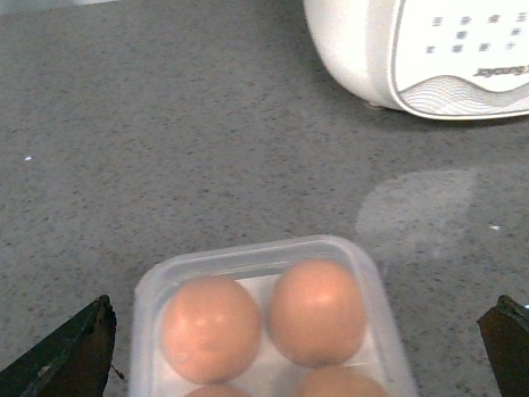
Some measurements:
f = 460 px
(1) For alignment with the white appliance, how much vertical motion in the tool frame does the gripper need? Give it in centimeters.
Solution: up: 3.6
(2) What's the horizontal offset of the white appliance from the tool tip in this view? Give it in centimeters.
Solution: right: 8.7
